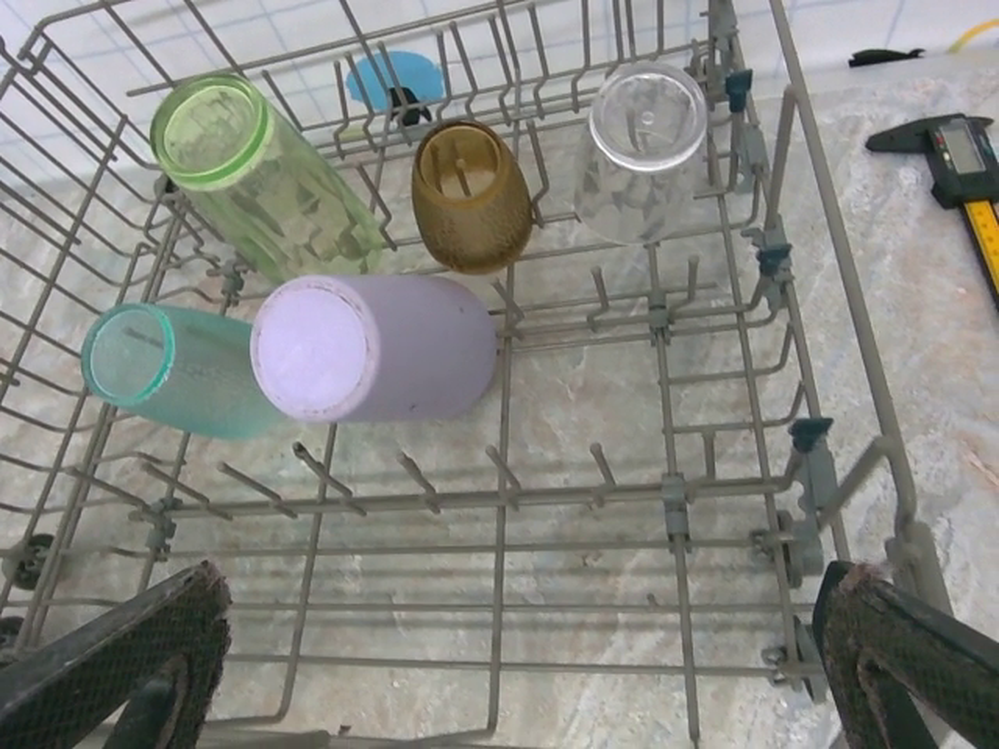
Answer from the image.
In order to align with the amber-brown cup @ (469,195), should the arm translate left or right?
left

tcp to the tall pale green cup @ (259,163) along the approach axis, how far
[inches]
9.5

Sideways, where's the teal cup @ (172,373) compared to the fingertips? [inches]
6.8 to the left

Give the horizontal offset in the image from the fingertips to the lilac cup @ (376,345). [inches]
2.2 to the left

Does the caliper appear on the left or right relative to the tool tip?
right

Determine if the end effector, advanced 7 inches along its pointing direction, would still be short of the amber-brown cup @ (469,195).
Yep

